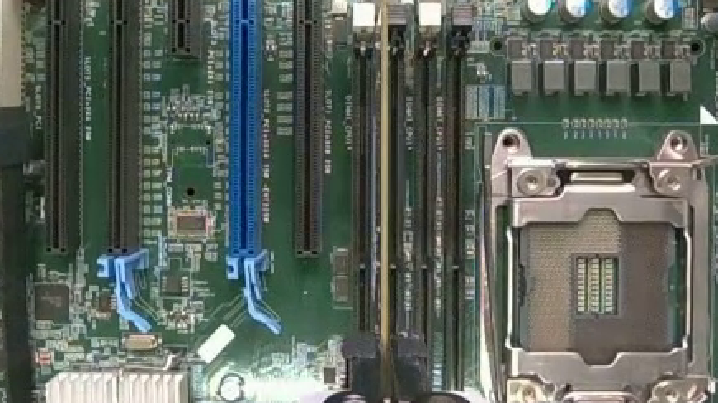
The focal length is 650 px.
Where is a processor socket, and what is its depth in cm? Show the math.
Pixel: (596, 276)
Opposite edges: (481, 281), (708, 285)
Size in the image = √((708 - 481)² + (285 - 281)²) = 227 px
True size ≈ 7.6 cm
Depth = focal length × true size / size in the image = 650 × 7.6 / 227 = 21.8 cm
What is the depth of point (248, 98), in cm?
21.0
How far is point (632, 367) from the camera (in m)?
0.212
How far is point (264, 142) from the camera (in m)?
0.218
